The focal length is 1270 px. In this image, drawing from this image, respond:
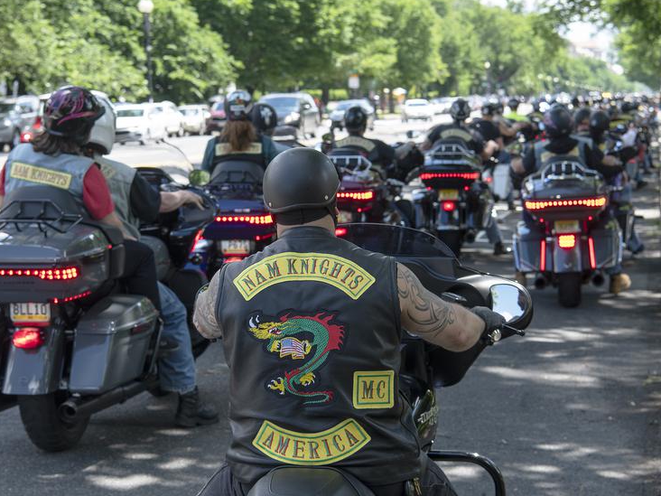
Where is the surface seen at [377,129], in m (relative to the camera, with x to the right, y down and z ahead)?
(2.25, -5.72, 61.67)

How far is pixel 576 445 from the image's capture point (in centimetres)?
638

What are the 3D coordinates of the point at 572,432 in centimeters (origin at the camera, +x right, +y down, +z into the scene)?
(125, 96, 664)

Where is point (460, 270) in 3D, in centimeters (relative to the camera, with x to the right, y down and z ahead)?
(42, 7, 408)

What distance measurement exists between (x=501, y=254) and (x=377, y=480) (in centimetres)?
1046

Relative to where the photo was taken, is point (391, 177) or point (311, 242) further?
point (391, 177)

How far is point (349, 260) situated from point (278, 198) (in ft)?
0.84

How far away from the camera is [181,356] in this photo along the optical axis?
6.44 meters

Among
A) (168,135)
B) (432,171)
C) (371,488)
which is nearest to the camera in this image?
(371,488)

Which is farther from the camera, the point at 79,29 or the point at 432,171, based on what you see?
the point at 79,29

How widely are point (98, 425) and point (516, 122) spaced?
47.5 feet

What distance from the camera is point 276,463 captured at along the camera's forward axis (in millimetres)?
3096

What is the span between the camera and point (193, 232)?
721 centimetres

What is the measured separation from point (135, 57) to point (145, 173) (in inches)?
1918

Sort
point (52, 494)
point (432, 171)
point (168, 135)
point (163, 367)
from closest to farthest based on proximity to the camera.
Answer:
point (52, 494), point (163, 367), point (432, 171), point (168, 135)

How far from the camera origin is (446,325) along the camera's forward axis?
134 inches

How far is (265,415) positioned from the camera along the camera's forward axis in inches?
124

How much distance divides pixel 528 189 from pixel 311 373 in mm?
7132

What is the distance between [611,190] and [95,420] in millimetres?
6412

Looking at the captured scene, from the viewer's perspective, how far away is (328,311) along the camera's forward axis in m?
3.13

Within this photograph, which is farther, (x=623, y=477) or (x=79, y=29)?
(x=79, y=29)

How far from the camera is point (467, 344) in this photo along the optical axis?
3469 millimetres

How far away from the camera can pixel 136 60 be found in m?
56.0
